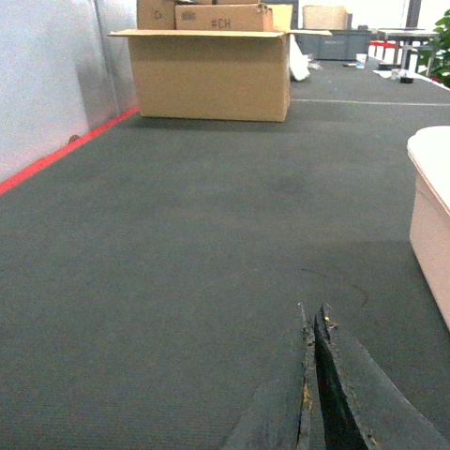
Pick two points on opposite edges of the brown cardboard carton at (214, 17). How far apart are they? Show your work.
Actual span ≈ 28.1 cm
Opposite edges: (175, 17), (272, 17)
Apparent span = 272 - 175 = 97 px
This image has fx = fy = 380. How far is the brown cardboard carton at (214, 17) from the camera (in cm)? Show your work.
Distance from the camera = focal length × actual span / apparent span = 380 × 28.1 / 97 = 110.1 cm
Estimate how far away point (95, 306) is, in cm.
43.0
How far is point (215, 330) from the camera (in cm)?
40.1
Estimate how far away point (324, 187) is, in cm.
73.5
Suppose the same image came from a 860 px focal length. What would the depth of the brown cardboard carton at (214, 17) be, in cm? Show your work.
Distance from the camera = focal length × actual span / apparent span = 860 × 28.1 / 97 = 249.1 cm
